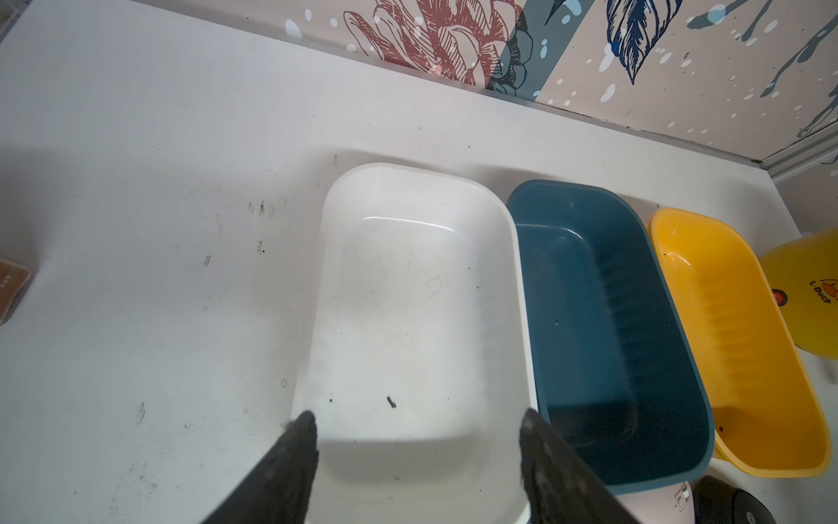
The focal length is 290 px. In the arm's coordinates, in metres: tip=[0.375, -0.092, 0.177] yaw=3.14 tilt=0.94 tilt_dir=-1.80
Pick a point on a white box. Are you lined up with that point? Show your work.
White box: at (408, 294)
Spot straight below the gripper: (357, 411)
Gap right in the picture ≈ 0.041 m
Gap up in the picture ≈ 0.093 m
Picture right, in the arm's axes = (cos(yaw), sin(yaw)) = (cos(3.14), sin(3.14)) = (-1.000, 0.002)
Picture up, in the arm's axes = (-sin(yaw), cos(yaw)) = (-0.002, -1.000)
Move = gap right × picture right + gap up × picture up = 0.041 × (-1.000, 0.002) + 0.093 × (-0.002, -1.000) = (-0.041, -0.093) m
Target = tip + move = (0.375, -0.092) + (-0.041, -0.093) = (0.334, -0.185) m
Distance to move = √((-0.041)² + (-0.093)²) = 0.102 m
Lined up (within 0.02 m)? 0.102 ≥ 0.02, so no
